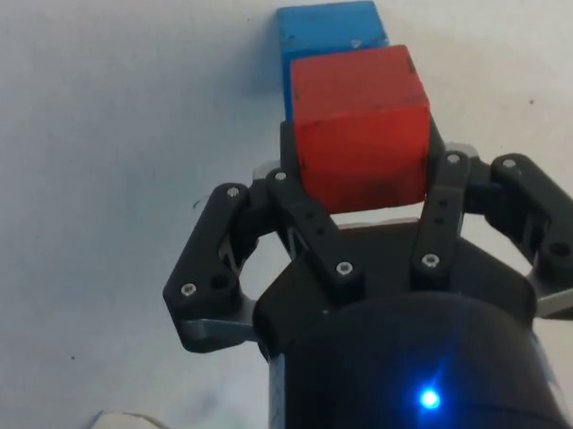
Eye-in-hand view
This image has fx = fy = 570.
Comparing the surface at (10, 202) with the surface at (144, 379), the object at greater depth is the surface at (144, 379).
Of the surface at (17, 397) and the surface at (99, 69), the shallower in depth is the surface at (99, 69).
From where the picture was taken, the surface at (409, 27) is about 12.3 inches away.
